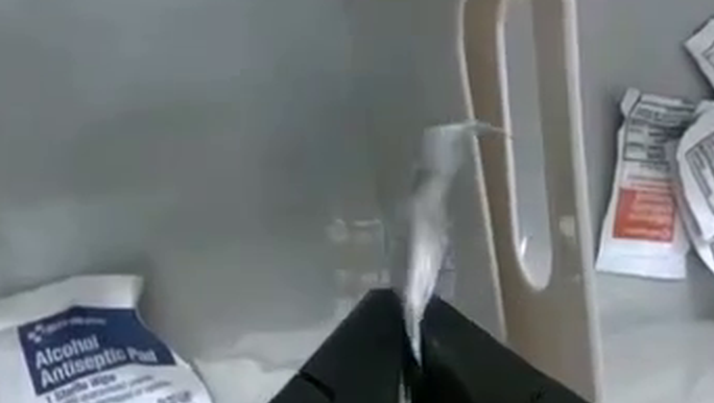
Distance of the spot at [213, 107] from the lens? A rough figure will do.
About 17 cm
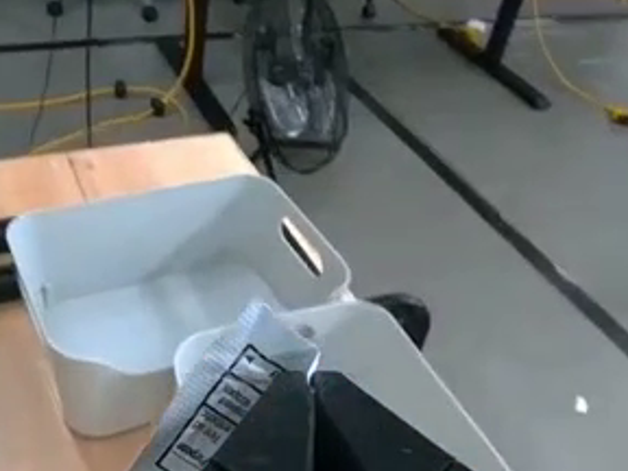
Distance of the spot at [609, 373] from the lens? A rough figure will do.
About 181 cm
